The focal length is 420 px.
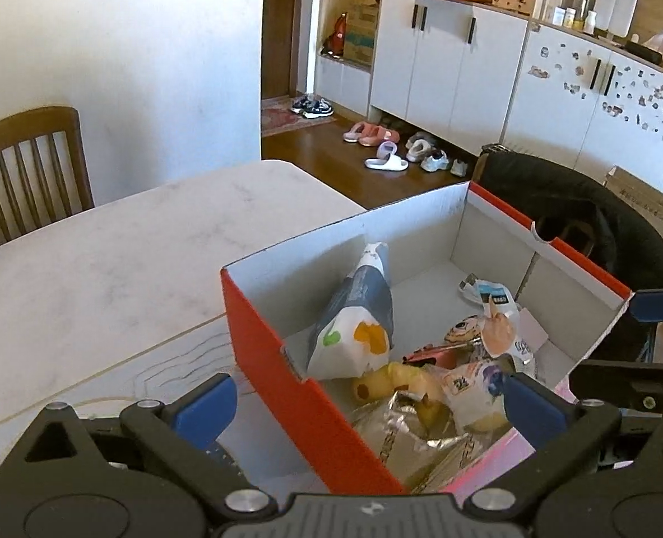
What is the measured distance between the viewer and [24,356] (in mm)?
341

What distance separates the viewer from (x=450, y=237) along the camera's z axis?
457 millimetres

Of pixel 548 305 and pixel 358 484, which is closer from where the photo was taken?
pixel 358 484

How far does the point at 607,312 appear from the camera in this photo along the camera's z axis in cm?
31.9

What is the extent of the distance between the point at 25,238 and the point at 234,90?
36.02 inches

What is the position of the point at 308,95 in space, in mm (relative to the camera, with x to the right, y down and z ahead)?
(-189, -1286, 2930)

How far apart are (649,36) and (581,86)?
1.586 ft

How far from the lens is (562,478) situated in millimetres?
60

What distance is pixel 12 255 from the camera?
45.1 centimetres

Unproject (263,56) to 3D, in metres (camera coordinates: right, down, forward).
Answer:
(-0.528, -1.563, 2.789)

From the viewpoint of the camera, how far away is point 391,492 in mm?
185

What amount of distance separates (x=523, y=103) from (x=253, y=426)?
6.309ft

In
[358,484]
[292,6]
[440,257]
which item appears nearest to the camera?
[358,484]

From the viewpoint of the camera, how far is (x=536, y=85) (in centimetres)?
162.3

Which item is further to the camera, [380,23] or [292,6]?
[292,6]

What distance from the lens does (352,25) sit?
2437 mm

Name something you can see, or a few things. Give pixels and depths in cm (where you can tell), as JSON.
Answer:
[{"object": "wooden chair", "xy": [11, 173]}, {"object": "white-and-blue packet", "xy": [496, 296], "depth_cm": 35.8}, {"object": "grey-and-white bag", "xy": [356, 330], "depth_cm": 29.4}, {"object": "marble table", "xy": [95, 262], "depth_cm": 45.3}, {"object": "red cardboard box", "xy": [286, 386], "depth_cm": 26.3}]

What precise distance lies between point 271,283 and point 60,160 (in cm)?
99.0
